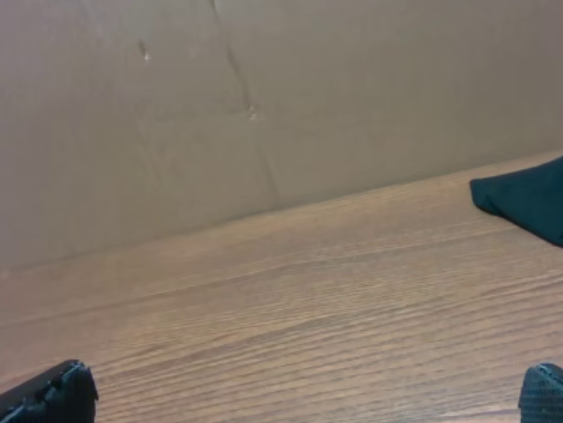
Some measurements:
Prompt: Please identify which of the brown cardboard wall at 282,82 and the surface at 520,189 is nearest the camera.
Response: the surface at 520,189

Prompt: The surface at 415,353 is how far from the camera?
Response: 34.0 cm

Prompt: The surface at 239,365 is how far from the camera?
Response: 38.5 cm

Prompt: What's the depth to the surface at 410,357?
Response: 33.7 cm

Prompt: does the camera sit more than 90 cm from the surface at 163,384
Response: no

